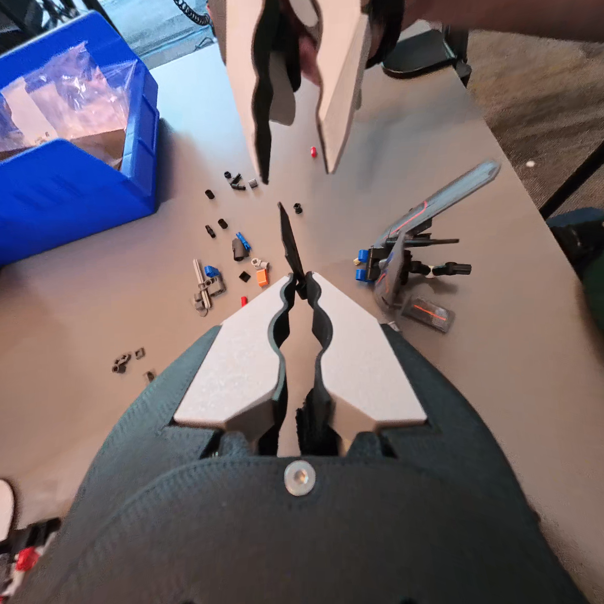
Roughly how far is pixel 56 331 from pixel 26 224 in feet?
0.39

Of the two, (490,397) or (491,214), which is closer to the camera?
(490,397)

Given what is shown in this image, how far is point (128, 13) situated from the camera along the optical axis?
2.46m

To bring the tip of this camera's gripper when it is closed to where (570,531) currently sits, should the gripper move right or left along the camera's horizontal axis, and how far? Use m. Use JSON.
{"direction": "right", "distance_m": 0.143}

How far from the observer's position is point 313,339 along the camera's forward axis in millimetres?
203

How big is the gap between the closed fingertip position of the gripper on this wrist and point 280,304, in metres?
0.05

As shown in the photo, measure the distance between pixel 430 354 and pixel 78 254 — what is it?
0.39 metres

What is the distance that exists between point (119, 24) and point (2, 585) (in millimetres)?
3928

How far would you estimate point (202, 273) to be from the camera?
0.25 metres

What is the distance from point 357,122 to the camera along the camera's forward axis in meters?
0.27

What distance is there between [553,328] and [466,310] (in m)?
0.05

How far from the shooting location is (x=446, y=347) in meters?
0.18

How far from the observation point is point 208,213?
278 mm

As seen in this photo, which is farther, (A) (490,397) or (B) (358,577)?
(A) (490,397)

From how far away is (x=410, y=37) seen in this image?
0.29 m

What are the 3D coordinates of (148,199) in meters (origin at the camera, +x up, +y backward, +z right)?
(0.113, -0.281, -0.170)

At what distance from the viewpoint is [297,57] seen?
0.559 ft

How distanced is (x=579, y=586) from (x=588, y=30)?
38.9 centimetres

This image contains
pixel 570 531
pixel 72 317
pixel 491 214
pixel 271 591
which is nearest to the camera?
pixel 271 591

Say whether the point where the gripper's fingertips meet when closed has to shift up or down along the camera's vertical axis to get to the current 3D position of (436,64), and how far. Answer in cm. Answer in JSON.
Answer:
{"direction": "up", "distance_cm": 23.6}

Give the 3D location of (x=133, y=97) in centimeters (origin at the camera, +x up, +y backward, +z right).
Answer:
(24.1, -29.8, -19.8)

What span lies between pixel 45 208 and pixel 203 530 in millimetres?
352

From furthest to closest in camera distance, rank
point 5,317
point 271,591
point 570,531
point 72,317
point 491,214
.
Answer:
1. point 5,317
2. point 72,317
3. point 491,214
4. point 570,531
5. point 271,591

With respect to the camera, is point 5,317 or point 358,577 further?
point 5,317

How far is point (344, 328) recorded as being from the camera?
93 mm

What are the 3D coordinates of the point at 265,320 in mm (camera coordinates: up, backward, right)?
(-7, -97, -14)

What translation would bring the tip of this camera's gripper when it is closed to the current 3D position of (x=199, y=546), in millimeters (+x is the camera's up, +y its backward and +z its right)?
(-55, 111, -17)
